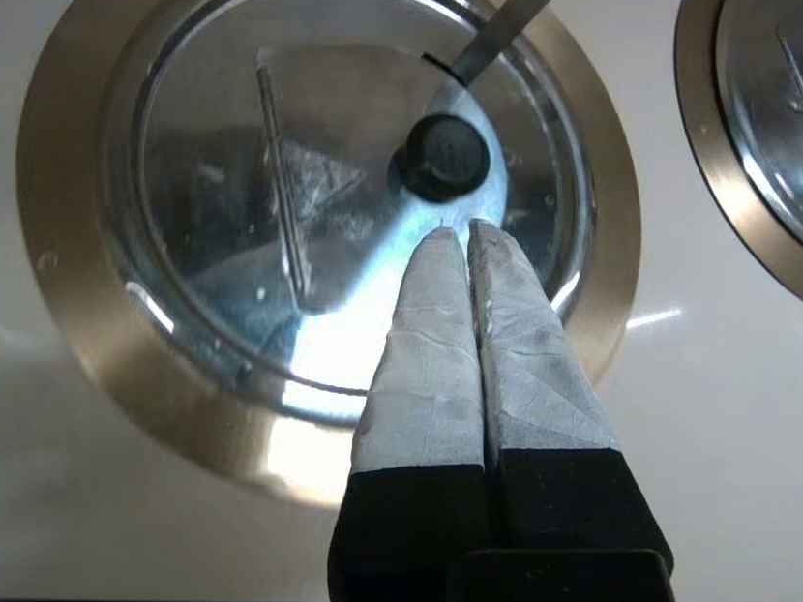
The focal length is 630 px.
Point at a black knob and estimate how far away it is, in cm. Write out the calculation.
Position in the image: (443, 156)
Endpoints: (408, 135), (480, 183)
Size in the image = √((480 - 408)² + (183 - 135)²) = 87 px
True size ≈ 4.5 cm
Distance from the camera = focal length × true size / size in the image = 630 × 4.5 / 87 = 32.6 cm
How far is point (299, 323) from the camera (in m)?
0.303
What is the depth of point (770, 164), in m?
0.429
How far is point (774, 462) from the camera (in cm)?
36.8
